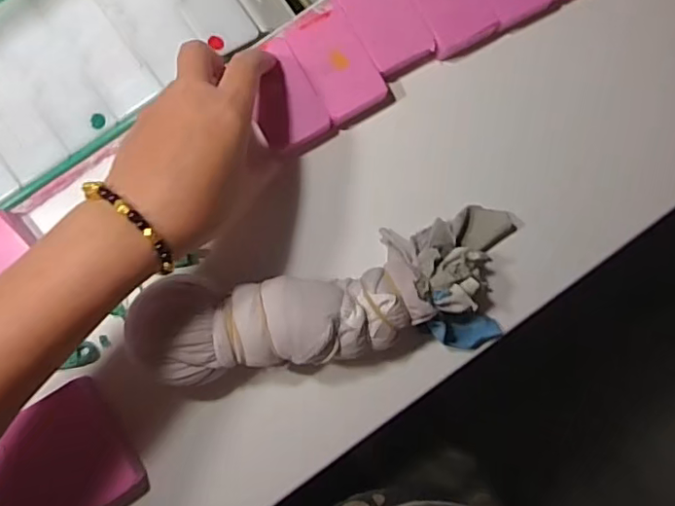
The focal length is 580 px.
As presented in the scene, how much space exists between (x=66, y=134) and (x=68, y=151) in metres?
0.011

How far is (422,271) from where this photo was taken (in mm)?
358

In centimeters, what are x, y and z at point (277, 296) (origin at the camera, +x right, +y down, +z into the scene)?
(-3.5, 2.6, 34.0)

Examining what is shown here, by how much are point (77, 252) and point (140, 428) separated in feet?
0.549

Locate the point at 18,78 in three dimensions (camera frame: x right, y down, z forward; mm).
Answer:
(-212, -116, 384)

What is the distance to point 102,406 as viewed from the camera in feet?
1.242

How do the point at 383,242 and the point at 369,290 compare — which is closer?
the point at 369,290

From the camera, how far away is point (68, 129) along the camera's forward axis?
0.384m

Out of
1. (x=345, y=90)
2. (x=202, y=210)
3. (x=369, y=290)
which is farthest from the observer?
(x=345, y=90)

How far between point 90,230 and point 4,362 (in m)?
0.068

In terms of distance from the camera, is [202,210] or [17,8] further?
[17,8]

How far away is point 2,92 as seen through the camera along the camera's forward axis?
0.383m

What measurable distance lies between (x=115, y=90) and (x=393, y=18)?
0.193 meters

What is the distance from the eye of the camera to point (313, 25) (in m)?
0.385

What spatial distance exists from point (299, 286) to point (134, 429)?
15.3 centimetres

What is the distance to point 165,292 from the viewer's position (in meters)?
0.339

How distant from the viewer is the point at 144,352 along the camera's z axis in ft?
1.104

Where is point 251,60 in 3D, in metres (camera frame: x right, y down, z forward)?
(-0.049, -0.109, 0.328)

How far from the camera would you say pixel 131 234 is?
0.272 m

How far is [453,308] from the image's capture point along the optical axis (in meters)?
0.364

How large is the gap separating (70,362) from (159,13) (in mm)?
240

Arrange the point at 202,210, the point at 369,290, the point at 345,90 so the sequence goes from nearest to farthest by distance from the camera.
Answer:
the point at 202,210 → the point at 369,290 → the point at 345,90

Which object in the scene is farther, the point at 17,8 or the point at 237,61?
the point at 17,8
